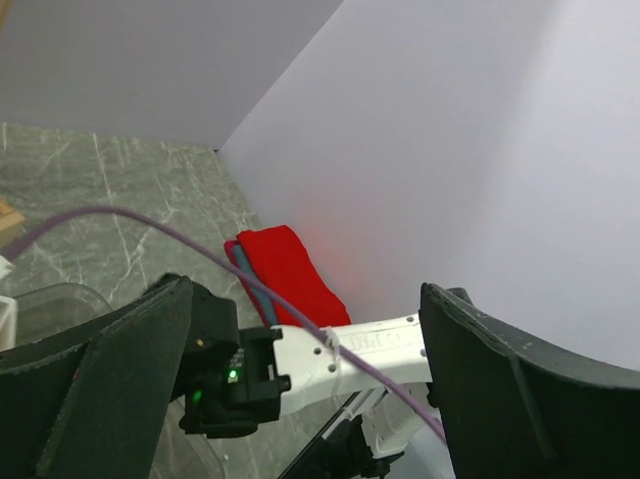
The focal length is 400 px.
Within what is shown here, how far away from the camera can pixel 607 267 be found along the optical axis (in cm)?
70.7

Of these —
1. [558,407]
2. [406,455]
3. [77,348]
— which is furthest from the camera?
[406,455]

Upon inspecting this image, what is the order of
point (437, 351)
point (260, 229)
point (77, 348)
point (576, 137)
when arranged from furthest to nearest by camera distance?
1. point (260, 229)
2. point (576, 137)
3. point (437, 351)
4. point (77, 348)

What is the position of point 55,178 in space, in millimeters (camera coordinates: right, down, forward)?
(-432, -99, 648)

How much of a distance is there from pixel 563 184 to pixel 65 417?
82.9 centimetres

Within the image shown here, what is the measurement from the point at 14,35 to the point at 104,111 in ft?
0.674

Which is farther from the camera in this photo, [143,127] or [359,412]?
[143,127]

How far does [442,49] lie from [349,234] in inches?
17.21

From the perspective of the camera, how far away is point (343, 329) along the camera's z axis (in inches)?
14.31

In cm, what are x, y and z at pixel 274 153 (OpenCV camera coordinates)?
(-11.7, -21.9, 101.8)

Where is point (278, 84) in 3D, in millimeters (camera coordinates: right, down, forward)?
(-103, -385, 988)

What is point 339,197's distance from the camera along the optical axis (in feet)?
3.103

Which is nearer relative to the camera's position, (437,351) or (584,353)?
(437,351)

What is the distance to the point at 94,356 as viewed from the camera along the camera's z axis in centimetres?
8.5

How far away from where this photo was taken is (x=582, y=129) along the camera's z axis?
0.703 m

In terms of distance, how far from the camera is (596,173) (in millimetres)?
700

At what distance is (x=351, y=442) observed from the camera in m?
0.633

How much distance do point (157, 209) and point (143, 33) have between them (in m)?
0.309

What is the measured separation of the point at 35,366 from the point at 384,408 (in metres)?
0.543

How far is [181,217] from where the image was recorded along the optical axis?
31.81 inches

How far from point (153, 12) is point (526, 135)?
2.261 ft

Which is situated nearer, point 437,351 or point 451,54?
point 437,351

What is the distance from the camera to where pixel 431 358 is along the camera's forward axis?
0.132 metres
